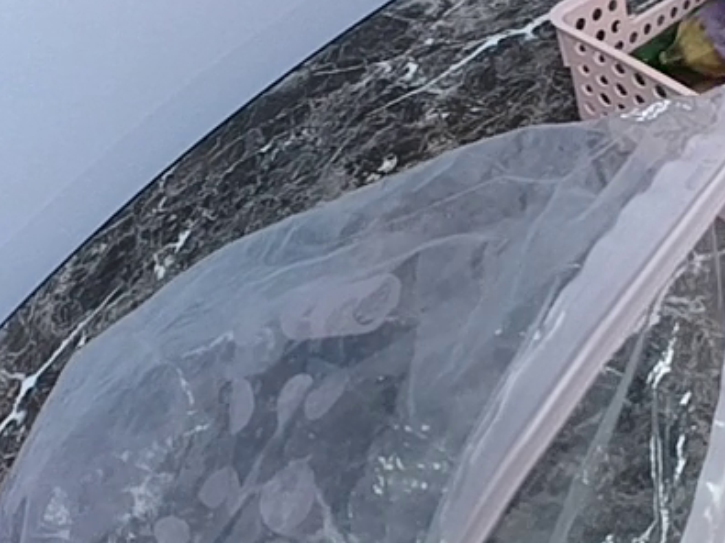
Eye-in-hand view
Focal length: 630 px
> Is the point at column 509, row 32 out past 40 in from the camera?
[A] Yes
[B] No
[B]
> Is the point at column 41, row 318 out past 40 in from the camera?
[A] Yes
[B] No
[B]
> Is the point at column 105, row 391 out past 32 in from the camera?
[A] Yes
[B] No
[B]
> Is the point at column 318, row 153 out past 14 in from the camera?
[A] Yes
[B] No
[A]
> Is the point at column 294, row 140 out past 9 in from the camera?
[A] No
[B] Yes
[B]
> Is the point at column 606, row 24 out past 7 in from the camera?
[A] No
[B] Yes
[B]
